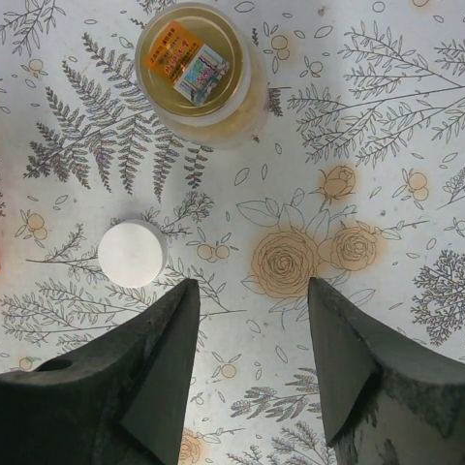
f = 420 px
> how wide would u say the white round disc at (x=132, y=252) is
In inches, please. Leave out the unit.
1.6
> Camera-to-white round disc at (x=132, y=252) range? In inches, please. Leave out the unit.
9.6
